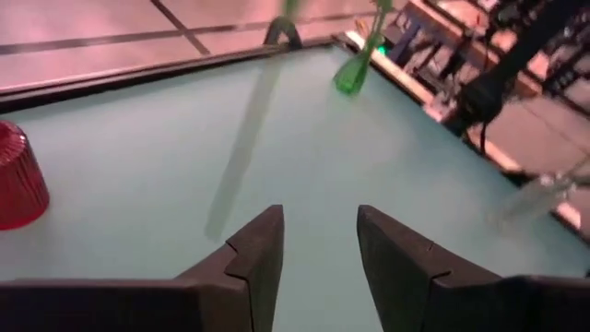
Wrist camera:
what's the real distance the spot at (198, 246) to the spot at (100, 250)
92 millimeters.
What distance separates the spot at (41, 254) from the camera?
267 millimeters.
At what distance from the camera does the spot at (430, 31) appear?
1527 millimeters.
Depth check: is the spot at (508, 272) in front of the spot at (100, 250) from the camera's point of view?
No.
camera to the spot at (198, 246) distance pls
325 millimeters.
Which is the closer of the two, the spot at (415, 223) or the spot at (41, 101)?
The spot at (41, 101).
